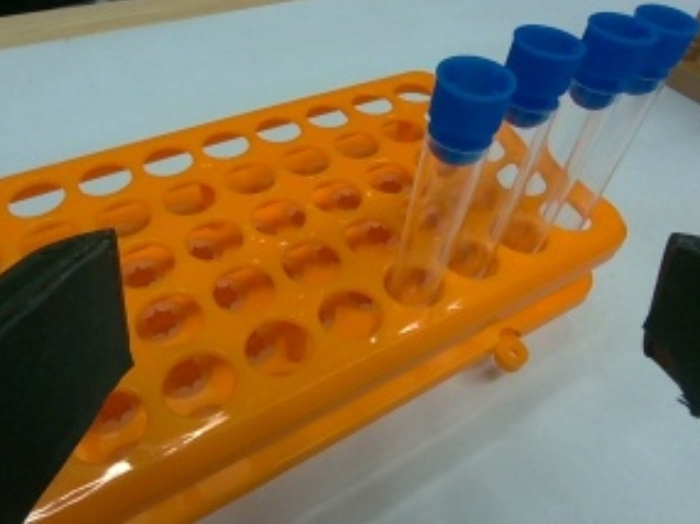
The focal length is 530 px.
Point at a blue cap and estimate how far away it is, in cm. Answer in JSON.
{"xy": [473, 89], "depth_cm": 11.0}
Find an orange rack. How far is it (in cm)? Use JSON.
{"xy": [250, 202], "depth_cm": 18.1}
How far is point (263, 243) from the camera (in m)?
0.168
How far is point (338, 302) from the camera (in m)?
0.158
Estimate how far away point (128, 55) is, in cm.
33.9
